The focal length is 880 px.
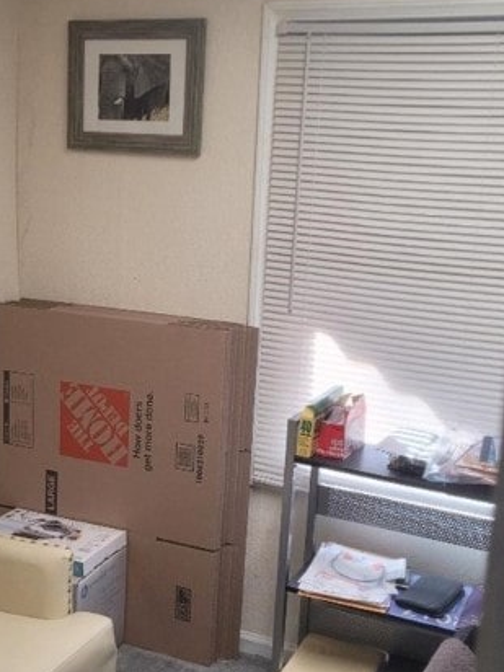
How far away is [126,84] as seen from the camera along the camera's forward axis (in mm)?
2801

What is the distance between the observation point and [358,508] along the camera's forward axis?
276 cm

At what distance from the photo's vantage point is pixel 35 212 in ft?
9.81

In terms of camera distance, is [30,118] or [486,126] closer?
[486,126]

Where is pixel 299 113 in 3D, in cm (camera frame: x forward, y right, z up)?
(267, 14, 66)

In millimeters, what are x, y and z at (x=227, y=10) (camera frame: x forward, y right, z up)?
(2669, -76, 967)

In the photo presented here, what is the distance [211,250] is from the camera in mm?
2797

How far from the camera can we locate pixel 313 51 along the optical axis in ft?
8.60

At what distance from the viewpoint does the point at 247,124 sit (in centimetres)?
270

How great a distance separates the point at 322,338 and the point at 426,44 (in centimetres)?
88

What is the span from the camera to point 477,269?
253 centimetres

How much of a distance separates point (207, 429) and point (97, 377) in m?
0.40

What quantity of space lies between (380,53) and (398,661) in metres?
1.80

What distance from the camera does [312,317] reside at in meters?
2.75

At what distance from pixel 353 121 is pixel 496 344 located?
76 centimetres

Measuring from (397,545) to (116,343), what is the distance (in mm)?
1066

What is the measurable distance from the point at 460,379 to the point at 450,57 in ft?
2.90

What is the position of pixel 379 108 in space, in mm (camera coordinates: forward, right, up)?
(2576, 356, 644)

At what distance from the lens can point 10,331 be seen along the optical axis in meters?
2.90
